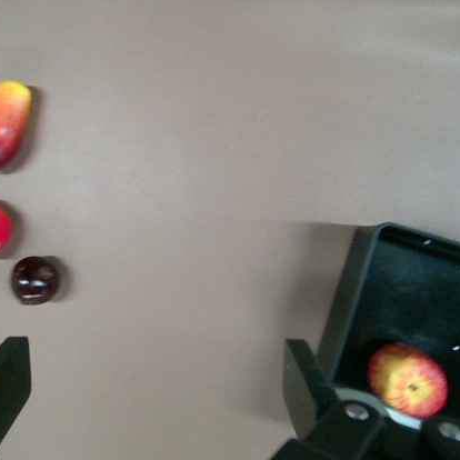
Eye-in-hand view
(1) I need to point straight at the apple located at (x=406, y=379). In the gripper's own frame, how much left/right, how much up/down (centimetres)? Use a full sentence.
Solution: The alignment correction needed for the apple located at (x=406, y=379) in the gripper frame is 24.5 cm to the right and 15.4 cm down.
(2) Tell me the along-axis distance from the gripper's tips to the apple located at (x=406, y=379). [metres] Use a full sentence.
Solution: To be level with the apple located at (x=406, y=379), the gripper must still advance 0.275 m.
